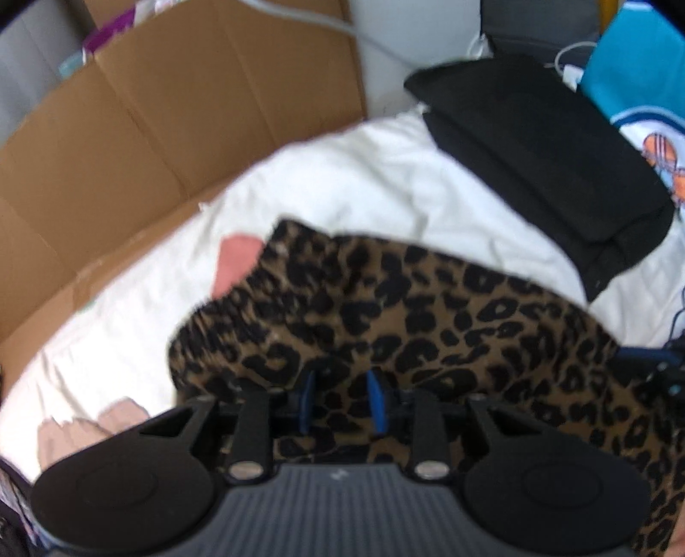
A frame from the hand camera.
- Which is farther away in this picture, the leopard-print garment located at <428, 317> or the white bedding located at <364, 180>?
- The white bedding.
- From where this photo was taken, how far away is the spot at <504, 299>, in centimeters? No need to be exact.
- Roughly 17 centimetres.
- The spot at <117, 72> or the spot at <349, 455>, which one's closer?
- The spot at <349, 455>.
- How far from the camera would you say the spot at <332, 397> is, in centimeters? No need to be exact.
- Roughly 14 centimetres.
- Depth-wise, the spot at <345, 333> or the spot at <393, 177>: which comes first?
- The spot at <345, 333>.
